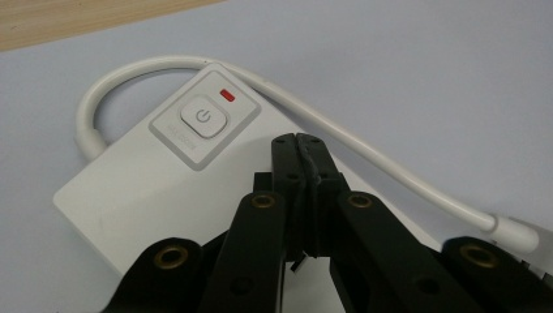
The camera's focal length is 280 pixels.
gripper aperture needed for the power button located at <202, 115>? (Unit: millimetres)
Approximately 13mm
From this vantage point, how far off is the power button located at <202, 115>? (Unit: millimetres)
Approximately 114mm
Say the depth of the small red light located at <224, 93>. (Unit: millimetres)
Approximately 119mm
